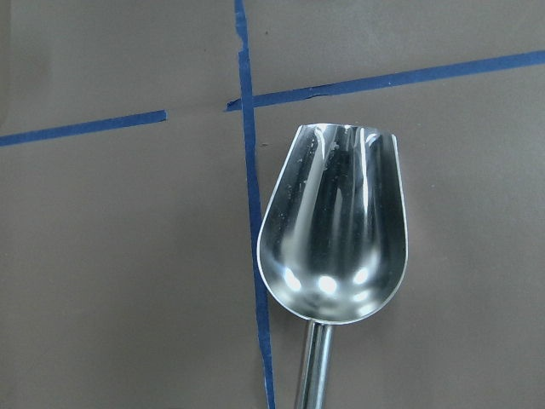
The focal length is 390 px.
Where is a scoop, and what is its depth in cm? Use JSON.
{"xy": [332, 242], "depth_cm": 27.0}
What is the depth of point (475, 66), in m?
0.295
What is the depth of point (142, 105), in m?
0.345
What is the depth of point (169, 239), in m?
0.327
